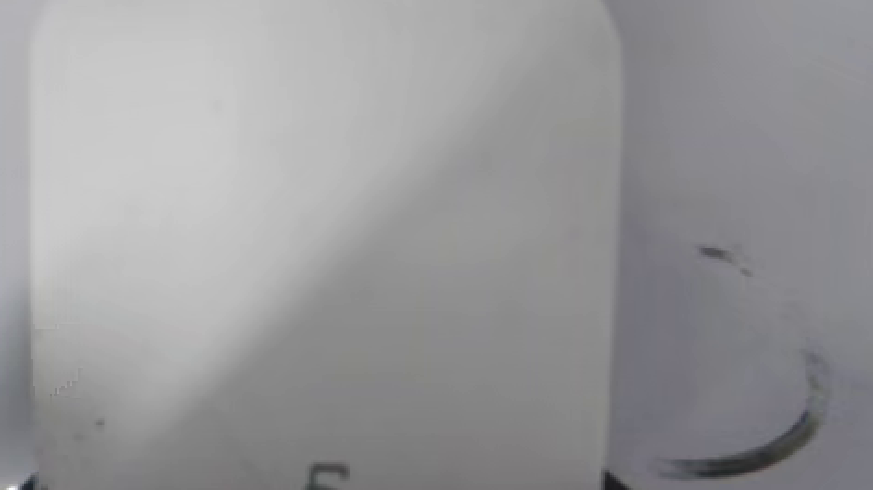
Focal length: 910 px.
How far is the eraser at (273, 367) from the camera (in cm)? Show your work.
Real size ≈ 6.2 cm
Edge pixels: (32, 367), (611, 367)
Size in the image = 611 − 32 = 579 px
Distance from the camera = focal length × real size ÷ size in the image = 910 × 6.2 ÷ 579 = 9.7 cm
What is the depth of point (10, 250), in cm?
13.5
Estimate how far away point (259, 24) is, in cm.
9.3
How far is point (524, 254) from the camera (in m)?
0.095
